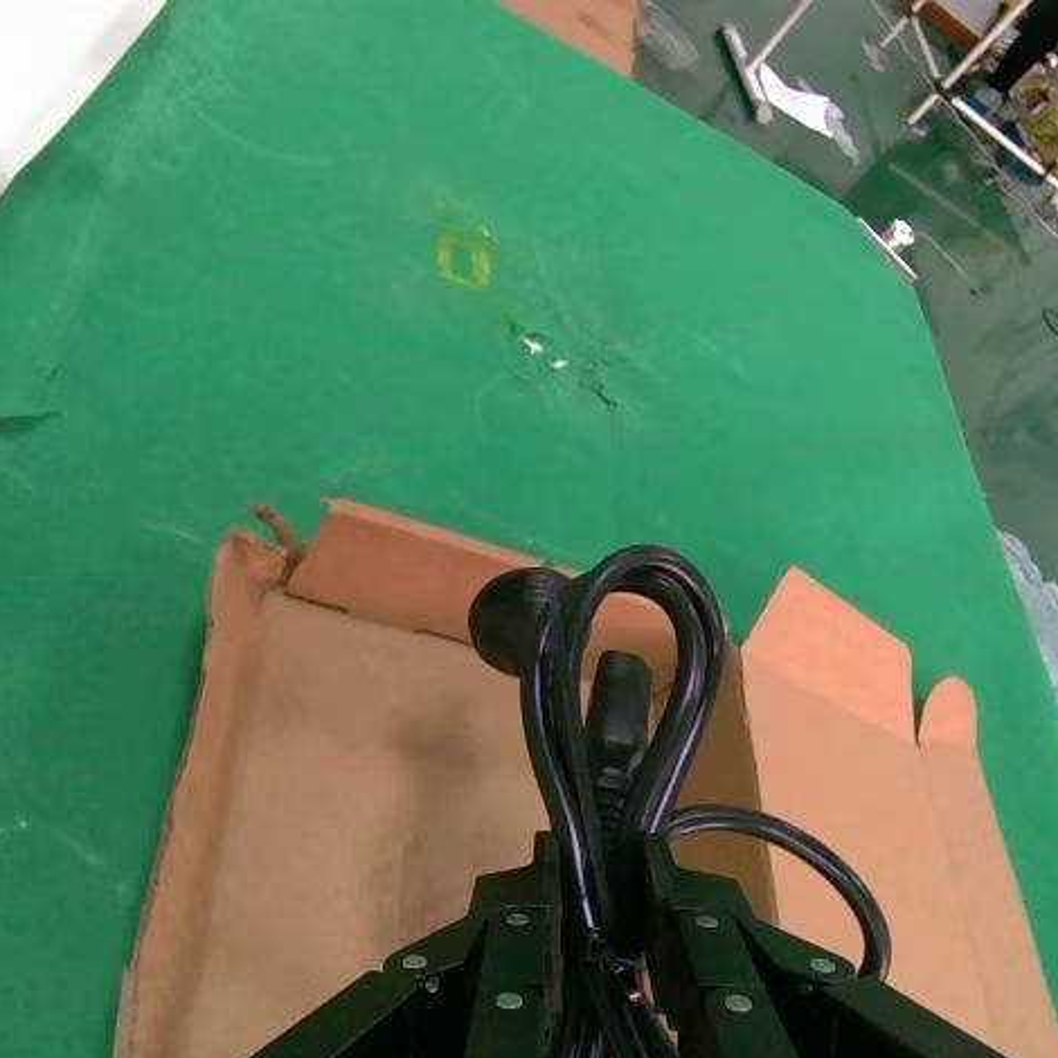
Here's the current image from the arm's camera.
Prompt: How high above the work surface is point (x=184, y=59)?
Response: 21 mm

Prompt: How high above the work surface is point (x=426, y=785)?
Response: 0 mm

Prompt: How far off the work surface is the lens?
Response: 298 mm

